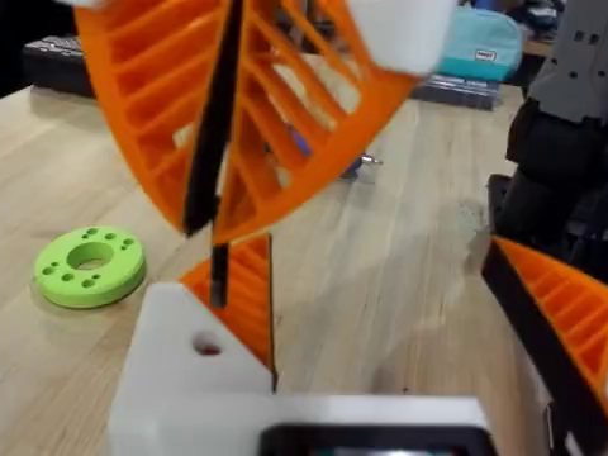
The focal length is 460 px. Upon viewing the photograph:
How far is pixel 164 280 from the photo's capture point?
396 mm

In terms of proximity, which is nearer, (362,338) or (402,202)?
(362,338)

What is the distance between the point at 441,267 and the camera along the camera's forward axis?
1.467 ft

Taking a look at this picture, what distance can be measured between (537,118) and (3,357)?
18.45 inches

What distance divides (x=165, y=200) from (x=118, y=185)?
0.41m

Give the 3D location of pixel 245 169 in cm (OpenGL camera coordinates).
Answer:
(-1.6, 1.6, -12.1)

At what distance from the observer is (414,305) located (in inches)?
15.87

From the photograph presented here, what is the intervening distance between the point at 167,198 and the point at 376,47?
0.229 ft

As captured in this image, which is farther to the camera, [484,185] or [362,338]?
[484,185]

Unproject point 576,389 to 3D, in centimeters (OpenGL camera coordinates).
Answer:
(8.8, -5.2, -15.6)

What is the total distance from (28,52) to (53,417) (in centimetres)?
61.8

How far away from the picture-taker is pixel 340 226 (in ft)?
1.60

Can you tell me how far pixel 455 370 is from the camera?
1.159 feet

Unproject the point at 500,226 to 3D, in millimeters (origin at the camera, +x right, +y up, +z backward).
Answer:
(199, 2, -485)

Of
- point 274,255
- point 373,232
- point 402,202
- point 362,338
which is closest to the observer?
point 362,338

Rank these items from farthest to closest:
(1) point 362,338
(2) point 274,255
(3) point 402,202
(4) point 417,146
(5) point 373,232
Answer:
(4) point 417,146, (3) point 402,202, (5) point 373,232, (2) point 274,255, (1) point 362,338

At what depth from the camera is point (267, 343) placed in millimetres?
117

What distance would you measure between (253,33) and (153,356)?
0.08 m

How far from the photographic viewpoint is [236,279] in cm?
13.7

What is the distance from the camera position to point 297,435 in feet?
0.32

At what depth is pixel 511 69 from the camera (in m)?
0.75

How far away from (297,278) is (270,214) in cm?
29.5
